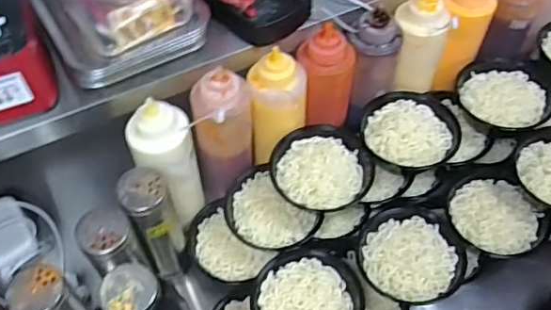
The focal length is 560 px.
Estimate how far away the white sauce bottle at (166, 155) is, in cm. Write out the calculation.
Endpoints: (134, 111), (205, 205)
Actual size ~ 15.9 cm
Size in the image = sqrt((205 - 134)**2 + (205 - 111)**2) = 118 px
Distance from the camera = focal length * actual size / size in the image = 560 * 15.9 / 118 = 75.5 cm
